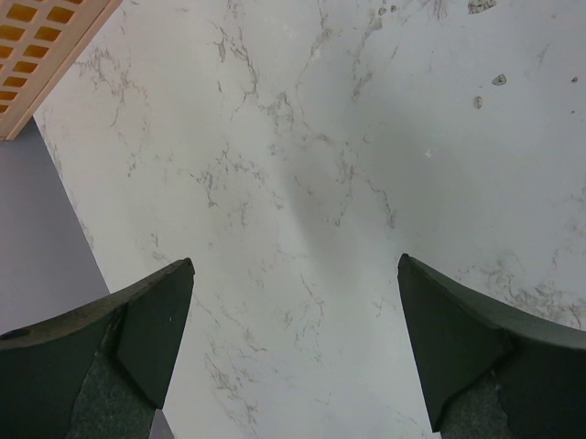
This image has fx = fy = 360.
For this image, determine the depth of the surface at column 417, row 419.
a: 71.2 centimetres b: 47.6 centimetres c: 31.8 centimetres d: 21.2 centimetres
d
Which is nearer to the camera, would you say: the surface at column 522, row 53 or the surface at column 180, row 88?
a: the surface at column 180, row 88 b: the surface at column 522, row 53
b
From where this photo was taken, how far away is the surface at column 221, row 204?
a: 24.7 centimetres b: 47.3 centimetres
a
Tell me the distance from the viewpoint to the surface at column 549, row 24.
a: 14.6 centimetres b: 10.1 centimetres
a
